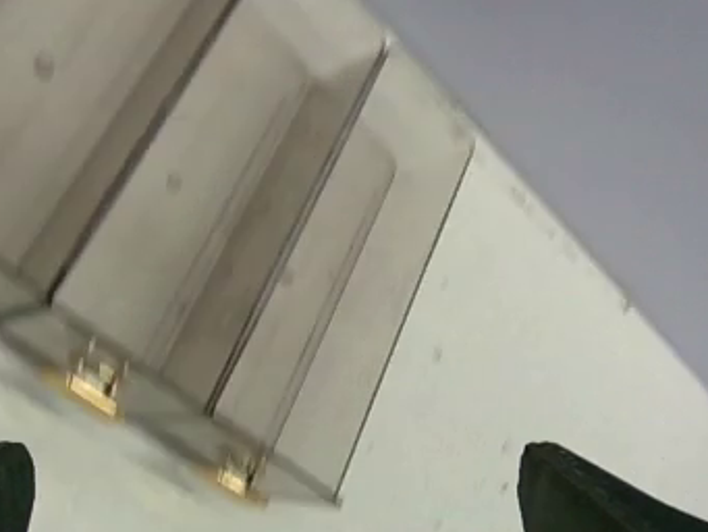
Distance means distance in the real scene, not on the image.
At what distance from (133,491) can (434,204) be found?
0.747 ft

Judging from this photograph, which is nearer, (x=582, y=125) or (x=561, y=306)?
(x=582, y=125)

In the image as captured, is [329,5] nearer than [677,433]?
Yes

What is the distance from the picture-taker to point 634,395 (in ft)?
2.206

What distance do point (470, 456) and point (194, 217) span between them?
0.242m

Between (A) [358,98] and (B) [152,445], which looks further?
(A) [358,98]

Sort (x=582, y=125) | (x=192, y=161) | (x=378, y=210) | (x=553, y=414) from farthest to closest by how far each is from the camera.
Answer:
(x=553, y=414) > (x=582, y=125) > (x=378, y=210) > (x=192, y=161)

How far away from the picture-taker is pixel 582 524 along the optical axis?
0.114 metres

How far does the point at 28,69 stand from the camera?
358 millimetres

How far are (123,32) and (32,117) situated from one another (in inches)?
2.67

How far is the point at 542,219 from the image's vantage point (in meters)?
0.618

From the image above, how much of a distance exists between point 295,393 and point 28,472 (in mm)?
280

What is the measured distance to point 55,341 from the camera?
30.4cm

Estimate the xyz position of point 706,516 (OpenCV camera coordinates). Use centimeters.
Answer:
(32.2, 22.8, 73.2)

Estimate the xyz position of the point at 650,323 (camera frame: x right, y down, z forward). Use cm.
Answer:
(25.2, 5.0, 70.4)

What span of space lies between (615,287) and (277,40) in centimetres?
36.2

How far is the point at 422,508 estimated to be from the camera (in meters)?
0.481

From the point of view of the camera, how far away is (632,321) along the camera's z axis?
2.254ft

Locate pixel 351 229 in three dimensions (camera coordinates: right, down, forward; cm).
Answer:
(-0.2, -2.0, 47.8)

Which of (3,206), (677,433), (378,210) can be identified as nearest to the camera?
(3,206)

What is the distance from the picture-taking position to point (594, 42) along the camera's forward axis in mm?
488

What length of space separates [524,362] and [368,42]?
23.9cm

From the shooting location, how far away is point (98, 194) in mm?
371
